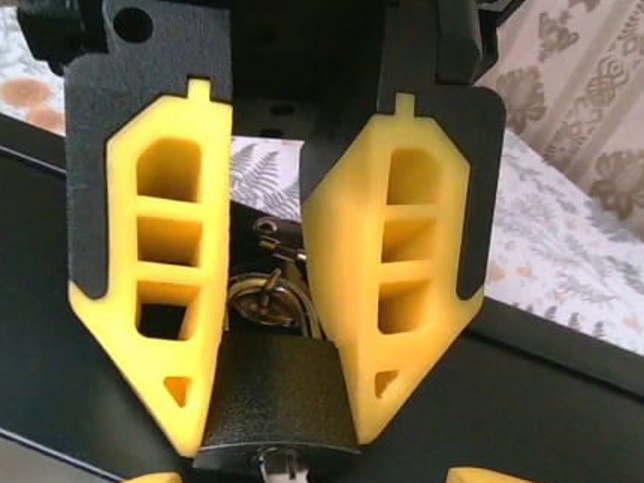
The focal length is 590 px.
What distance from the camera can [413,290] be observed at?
11.3 centimetres

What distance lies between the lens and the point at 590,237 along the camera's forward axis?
51.9 cm

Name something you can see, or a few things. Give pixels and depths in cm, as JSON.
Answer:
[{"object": "padlock", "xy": [278, 394], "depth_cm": 11.0}]

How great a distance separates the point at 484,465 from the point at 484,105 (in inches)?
3.18

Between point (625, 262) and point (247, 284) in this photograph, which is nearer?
point (247, 284)

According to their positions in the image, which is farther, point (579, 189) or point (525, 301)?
point (579, 189)

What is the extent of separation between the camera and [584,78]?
56.4 centimetres

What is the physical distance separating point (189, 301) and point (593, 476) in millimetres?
106

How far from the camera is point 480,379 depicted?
0.149 meters

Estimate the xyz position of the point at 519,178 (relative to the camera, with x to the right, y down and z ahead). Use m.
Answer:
(0.186, -0.059, 0.560)

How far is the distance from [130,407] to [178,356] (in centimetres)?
3.5

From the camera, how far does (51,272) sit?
143 millimetres

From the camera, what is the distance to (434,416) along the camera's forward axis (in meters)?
0.138

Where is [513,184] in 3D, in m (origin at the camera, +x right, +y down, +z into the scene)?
(0.177, -0.052, 0.549)

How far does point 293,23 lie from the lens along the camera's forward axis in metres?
0.110

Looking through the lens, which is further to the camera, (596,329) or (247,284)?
(596,329)

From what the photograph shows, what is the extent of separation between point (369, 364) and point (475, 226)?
3.2 centimetres

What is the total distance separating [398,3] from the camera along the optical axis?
103 mm
